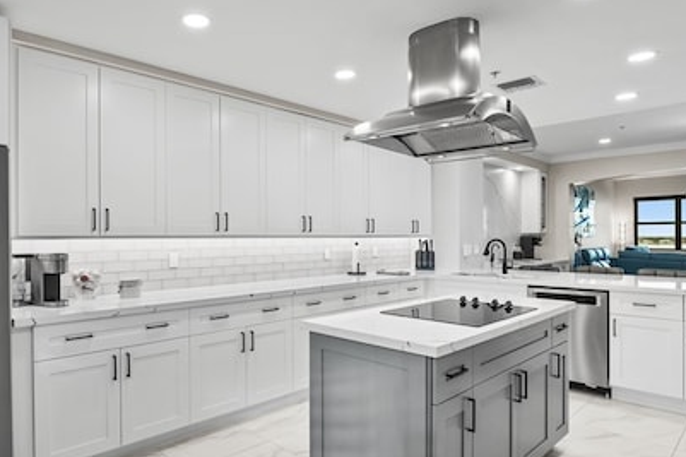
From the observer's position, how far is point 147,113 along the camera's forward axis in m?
3.21

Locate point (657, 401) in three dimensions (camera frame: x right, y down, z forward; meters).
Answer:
(2.37, 1.33, 4.11)

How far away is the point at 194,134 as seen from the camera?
349cm

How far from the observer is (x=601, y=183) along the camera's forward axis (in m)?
10.7

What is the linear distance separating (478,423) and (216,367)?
1.74m

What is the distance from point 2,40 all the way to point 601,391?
4947mm

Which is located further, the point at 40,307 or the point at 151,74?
the point at 151,74

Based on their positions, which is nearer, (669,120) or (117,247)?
(117,247)

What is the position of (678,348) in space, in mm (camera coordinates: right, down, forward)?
(2440, 892, 4000)

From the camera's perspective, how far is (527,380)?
2653 millimetres

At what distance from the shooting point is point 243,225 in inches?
150

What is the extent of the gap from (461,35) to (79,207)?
2.44m

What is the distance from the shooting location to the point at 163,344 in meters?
2.86

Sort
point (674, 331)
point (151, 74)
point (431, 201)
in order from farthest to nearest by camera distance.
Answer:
point (431, 201)
point (674, 331)
point (151, 74)

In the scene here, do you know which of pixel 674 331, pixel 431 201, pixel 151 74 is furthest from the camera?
pixel 431 201

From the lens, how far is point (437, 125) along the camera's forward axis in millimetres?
2535

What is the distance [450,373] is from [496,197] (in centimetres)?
605

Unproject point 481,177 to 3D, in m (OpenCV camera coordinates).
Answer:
(1.61, -0.62, 6.14)

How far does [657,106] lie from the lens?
5.22 metres

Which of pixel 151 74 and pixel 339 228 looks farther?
pixel 339 228

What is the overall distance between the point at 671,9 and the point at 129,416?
3737 millimetres

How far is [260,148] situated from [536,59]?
2087 millimetres

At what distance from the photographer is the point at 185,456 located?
2824mm
